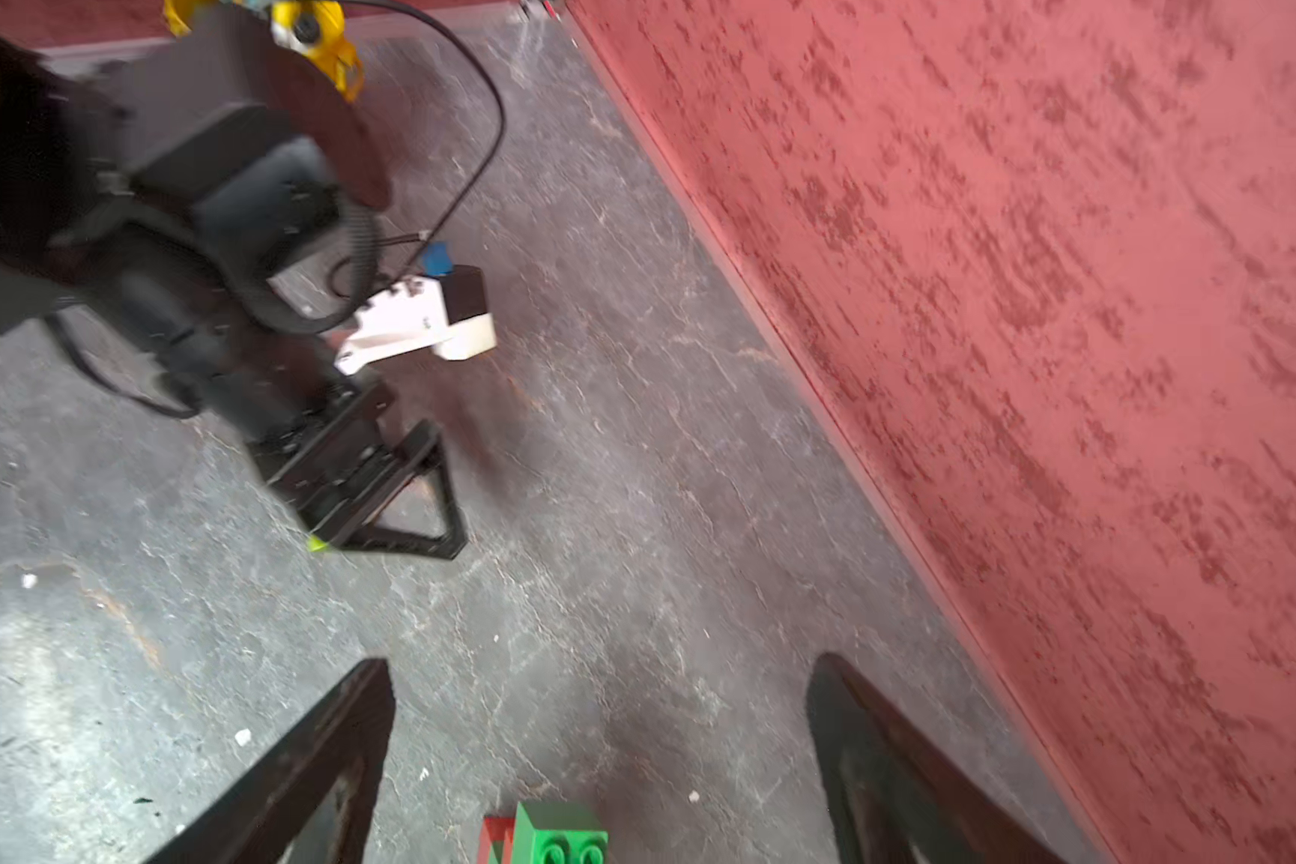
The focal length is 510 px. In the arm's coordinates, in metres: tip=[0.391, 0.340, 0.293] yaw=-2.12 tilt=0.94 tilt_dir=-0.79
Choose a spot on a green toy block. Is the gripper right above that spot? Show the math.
Green toy block: pixel (556, 833)
Where the gripper would land: (466, 669)
Error right in the picture: about 0.031 m
Error up in the picture: about -0.054 m
Picture right, in the arm's axes = (cos(yaw), sin(yaw)) = (cos(-2.12), sin(-2.12)) = (-0.522, -0.853)
Picture up, in the arm's axes = (-sin(yaw), cos(yaw)) = (0.853, -0.522)
Move = error right * picture right + error up * picture up = 0.031 * (-0.522, -0.853) + (-0.054) * (0.853, -0.522) = (-0.062, 0.002) m
New position = tip + move = (0.391, 0.340) + (-0.062, 0.002) = (0.329, 0.342) m
Distance to move = sqrt((-0.062)^2 + 0.002^2) = 0.062 m
Lined up (within 0.02 m)? 0.062 >= 0.02, so no
